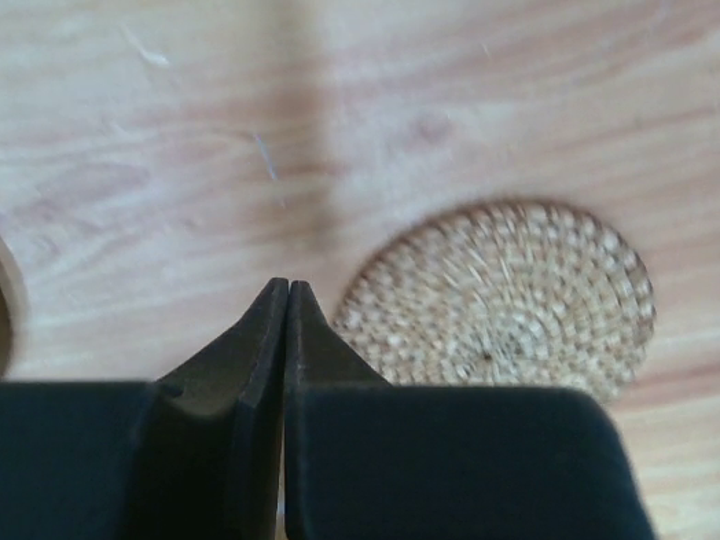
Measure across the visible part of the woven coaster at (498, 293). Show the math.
True size ≈ 10.4 cm
Edge pixels: (352, 283), (655, 308)
Size in pixels = √((655 - 352)² + (308 - 283)²) = 304 px
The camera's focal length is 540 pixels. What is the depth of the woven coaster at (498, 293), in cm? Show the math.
Distance = focal length · true size / size in pixels = 540 · 10.4 / 304 = 18.5 cm
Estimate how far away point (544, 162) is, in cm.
15.4
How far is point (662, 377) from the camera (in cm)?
19.3
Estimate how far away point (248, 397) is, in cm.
7.2
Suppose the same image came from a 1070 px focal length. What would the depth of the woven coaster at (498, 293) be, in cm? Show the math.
Distance = focal length · true size / size in pixels = 1070 · 10.4 / 304 = 36.6 cm
